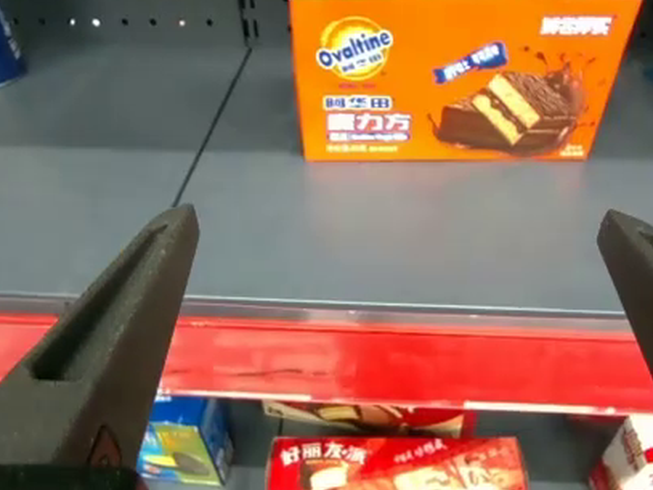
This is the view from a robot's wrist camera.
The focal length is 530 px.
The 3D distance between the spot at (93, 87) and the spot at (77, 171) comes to 11.0 centimetres.
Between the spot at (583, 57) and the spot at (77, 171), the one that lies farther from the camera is the spot at (77, 171).
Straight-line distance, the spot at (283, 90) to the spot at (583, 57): 21.4 centimetres.
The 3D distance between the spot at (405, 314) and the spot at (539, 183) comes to 12.9 centimetres.
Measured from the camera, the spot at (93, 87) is 41.8 centimetres away.
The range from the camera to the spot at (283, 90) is 40.1 centimetres.
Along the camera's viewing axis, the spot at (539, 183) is 30.5 centimetres out.
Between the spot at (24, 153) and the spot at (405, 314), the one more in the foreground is the spot at (405, 314).
